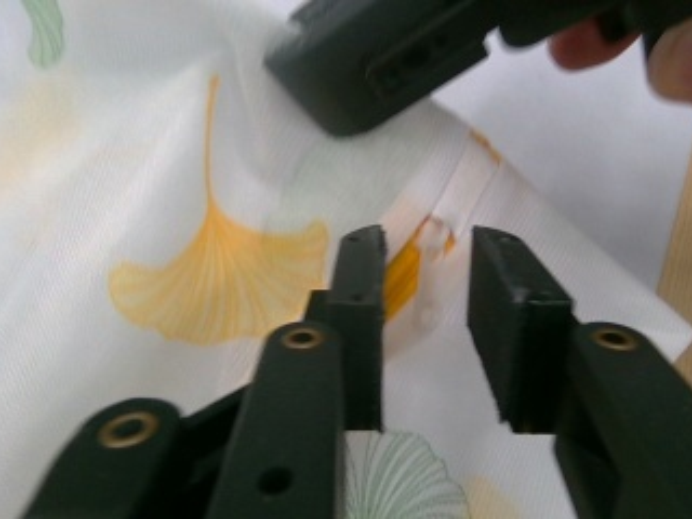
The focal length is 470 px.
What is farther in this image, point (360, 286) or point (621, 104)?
point (621, 104)

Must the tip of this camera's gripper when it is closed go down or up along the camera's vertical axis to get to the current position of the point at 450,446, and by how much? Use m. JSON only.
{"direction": "down", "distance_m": 0.052}

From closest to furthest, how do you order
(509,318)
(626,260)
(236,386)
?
(509,318) → (236,386) → (626,260)

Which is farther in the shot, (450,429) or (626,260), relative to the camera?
(626,260)

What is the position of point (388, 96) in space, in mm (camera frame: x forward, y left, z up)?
(90, -8, 31)

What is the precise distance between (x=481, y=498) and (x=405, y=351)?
46 mm

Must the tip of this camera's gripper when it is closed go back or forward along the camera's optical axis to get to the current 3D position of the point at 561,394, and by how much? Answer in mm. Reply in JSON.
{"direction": "back", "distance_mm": 35}

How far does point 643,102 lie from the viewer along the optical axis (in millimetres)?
219

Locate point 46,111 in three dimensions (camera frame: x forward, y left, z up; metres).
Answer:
(0.148, 0.090, 0.045)

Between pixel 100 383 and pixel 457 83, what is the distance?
0.165 meters

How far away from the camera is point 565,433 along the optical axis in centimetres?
7.3

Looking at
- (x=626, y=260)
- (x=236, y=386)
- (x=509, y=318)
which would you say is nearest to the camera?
(x=509, y=318)

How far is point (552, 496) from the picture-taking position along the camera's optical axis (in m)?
0.134

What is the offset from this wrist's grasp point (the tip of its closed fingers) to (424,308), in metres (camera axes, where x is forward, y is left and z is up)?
(0.033, -0.006, -0.013)

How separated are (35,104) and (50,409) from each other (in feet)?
0.302

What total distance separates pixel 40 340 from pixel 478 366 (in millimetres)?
119

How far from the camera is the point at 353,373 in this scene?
0.076 metres

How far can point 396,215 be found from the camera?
13.9 cm

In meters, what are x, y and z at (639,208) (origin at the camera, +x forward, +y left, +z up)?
(0.192, -0.126, 0.022)

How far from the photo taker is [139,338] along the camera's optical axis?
0.126 metres

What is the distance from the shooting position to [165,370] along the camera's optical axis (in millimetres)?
121

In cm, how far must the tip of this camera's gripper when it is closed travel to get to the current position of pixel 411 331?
3.8

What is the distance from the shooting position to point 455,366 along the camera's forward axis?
0.142m

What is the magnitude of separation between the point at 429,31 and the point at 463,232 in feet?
0.243

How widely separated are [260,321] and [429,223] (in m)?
0.057

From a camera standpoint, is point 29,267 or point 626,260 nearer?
point 29,267

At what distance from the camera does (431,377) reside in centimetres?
14.0
